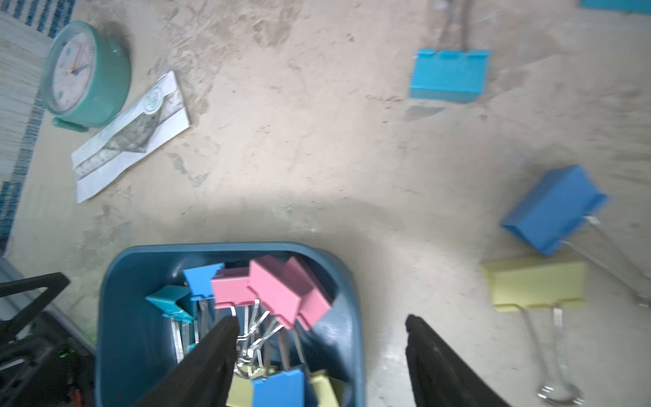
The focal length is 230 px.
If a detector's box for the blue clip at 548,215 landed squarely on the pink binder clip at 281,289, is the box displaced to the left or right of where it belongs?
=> Left
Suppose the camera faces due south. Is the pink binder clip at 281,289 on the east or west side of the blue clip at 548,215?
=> East
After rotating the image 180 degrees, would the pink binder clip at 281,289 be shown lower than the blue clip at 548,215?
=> No
